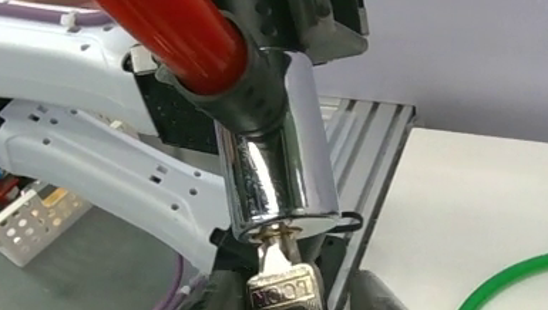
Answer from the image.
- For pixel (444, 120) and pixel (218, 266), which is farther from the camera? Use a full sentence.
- From the camera's viewpoint, the farther of pixel (444, 120) and pixel (218, 266) is pixel (444, 120).
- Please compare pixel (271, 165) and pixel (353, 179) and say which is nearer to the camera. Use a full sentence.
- Measured from the camera, the closer of pixel (271, 165) and pixel (353, 179) is pixel (271, 165).
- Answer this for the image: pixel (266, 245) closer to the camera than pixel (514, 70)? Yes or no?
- yes
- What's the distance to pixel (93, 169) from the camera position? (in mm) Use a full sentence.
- Measured from the camera, pixel (93, 169) is 460 millimeters away.
